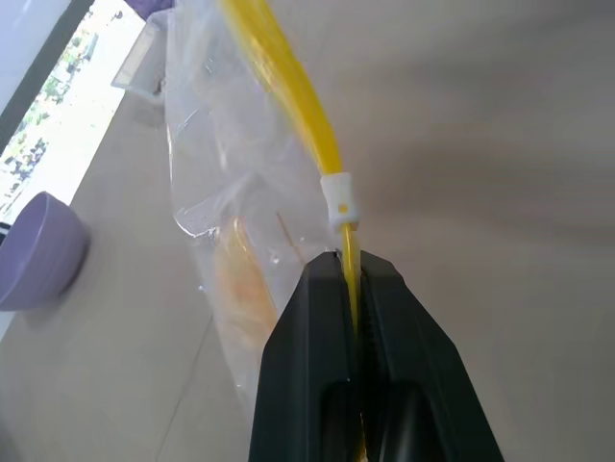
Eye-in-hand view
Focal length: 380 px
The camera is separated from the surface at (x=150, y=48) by 37.7 cm.
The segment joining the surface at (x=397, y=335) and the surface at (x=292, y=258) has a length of 7.9 cm.
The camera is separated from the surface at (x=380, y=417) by 6.4 cm.
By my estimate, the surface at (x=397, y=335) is 6.5 cm from the camera.
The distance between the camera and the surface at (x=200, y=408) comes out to 20.3 cm.
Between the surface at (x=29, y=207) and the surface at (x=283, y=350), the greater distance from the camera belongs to the surface at (x=29, y=207).
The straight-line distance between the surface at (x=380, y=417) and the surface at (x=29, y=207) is 48.1 cm.
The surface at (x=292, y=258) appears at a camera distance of 14.0 cm.
